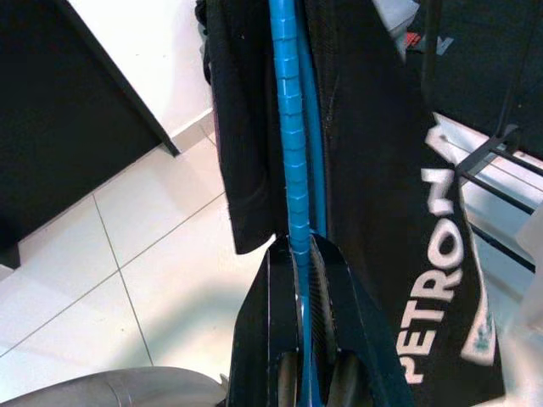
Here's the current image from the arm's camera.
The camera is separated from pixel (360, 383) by 6.3 cm.
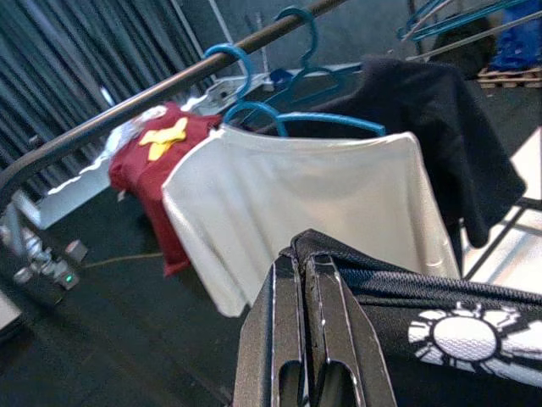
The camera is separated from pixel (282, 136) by 38.5 cm.
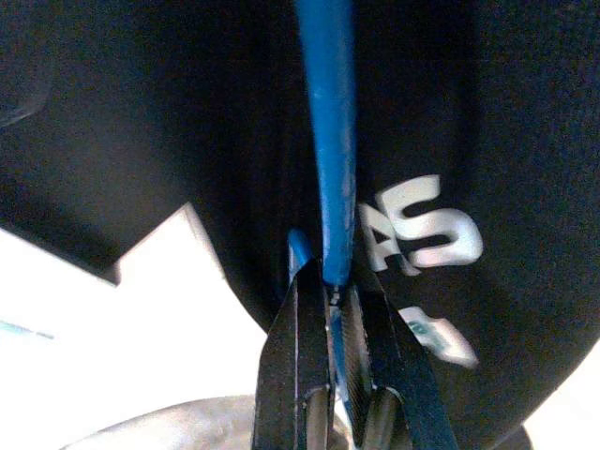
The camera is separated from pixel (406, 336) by 7.1 cm.
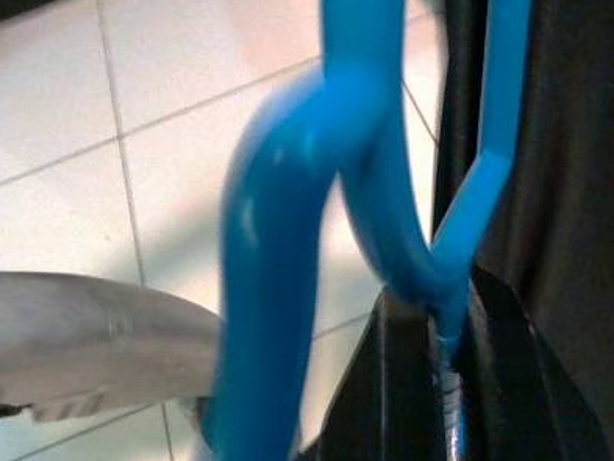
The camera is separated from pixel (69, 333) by 43.4 cm.
